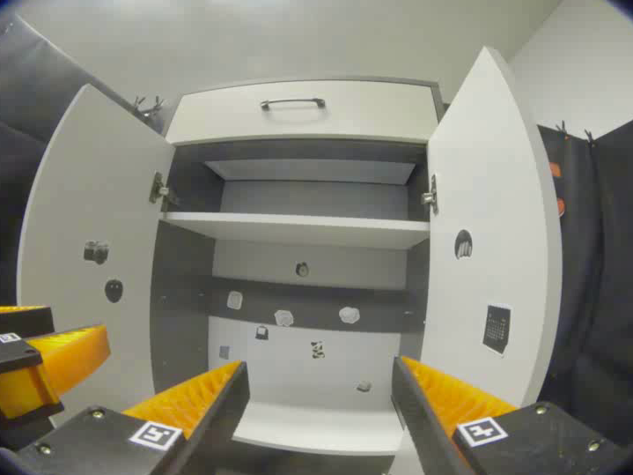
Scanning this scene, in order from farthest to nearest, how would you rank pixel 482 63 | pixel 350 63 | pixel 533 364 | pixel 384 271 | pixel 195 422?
pixel 350 63 > pixel 384 271 > pixel 482 63 > pixel 533 364 > pixel 195 422

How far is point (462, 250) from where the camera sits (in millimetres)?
275

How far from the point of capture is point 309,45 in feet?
3.811

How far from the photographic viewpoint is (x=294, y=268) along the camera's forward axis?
68.6 centimetres

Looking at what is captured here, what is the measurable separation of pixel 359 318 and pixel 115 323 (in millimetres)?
522

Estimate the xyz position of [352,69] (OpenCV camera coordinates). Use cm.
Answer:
(17.2, -92.9, 114.2)

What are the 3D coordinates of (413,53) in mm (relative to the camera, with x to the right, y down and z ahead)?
(517, -1135, 1159)

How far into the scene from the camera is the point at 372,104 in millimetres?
436

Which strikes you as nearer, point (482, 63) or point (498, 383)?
point (498, 383)

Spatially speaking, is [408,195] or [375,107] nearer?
[375,107]

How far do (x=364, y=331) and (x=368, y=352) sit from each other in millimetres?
63

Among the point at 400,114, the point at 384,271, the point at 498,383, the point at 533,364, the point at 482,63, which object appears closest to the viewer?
the point at 533,364

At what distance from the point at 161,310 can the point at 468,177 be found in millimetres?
551

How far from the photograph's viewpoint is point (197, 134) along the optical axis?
45.9 centimetres

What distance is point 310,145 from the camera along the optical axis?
1.520 ft

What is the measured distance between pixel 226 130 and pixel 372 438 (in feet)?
2.417

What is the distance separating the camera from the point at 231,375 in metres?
0.122

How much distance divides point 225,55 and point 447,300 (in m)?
1.550

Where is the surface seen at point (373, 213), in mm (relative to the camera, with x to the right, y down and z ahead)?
(138, -66, 671)

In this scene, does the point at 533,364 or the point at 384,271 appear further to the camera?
the point at 384,271

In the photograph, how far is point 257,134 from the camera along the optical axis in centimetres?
44.5

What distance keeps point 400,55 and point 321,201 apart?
1166 mm

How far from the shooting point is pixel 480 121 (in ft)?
0.723
